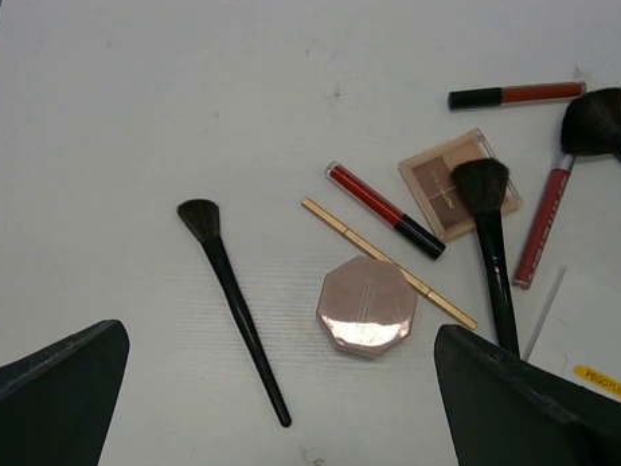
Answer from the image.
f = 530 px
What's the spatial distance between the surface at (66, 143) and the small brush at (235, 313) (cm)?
19.4
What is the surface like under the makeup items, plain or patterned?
Plain, with a few faint smudges
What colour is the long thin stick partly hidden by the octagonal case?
Gold
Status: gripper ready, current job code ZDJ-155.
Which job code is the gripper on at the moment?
The current job code is ZDJ-155.
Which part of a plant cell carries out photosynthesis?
The chloroplast
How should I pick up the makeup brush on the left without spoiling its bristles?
Grip it gently by the handle
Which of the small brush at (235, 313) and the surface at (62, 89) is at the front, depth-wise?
small brush at (235, 313)
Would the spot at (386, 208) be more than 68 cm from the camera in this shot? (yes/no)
No.
